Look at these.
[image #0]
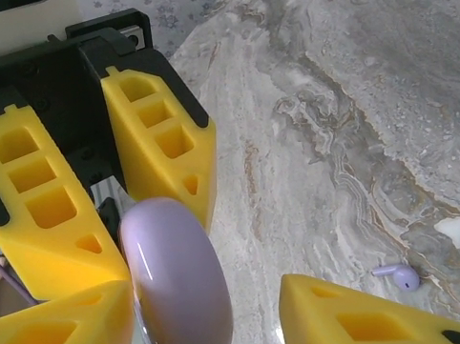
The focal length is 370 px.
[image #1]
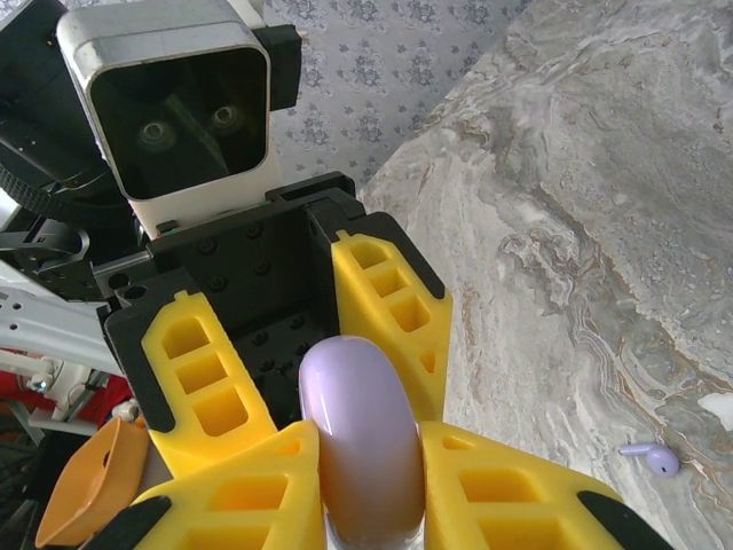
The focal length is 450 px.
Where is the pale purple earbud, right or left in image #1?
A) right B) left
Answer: A
